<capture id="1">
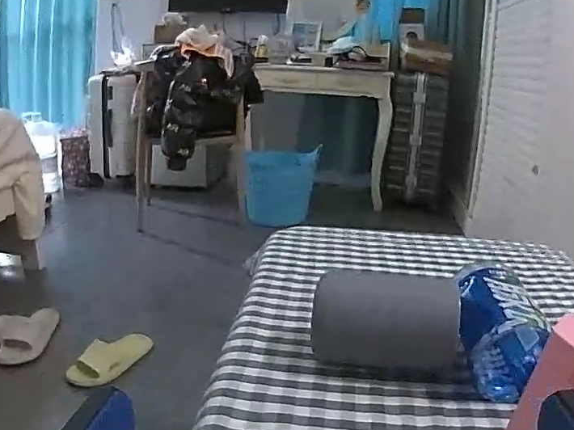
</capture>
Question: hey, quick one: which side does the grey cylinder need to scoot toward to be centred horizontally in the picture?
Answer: left

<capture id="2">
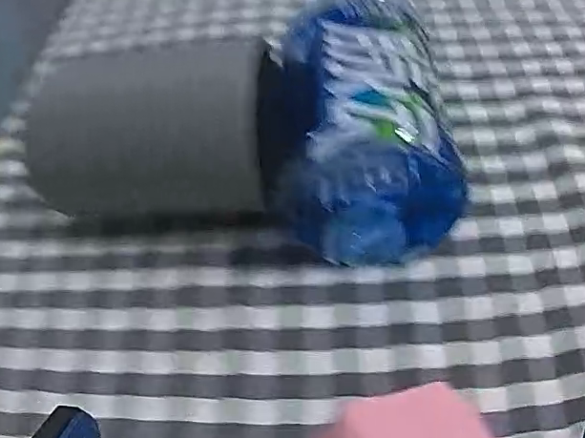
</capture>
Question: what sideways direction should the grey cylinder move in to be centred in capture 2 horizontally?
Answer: right

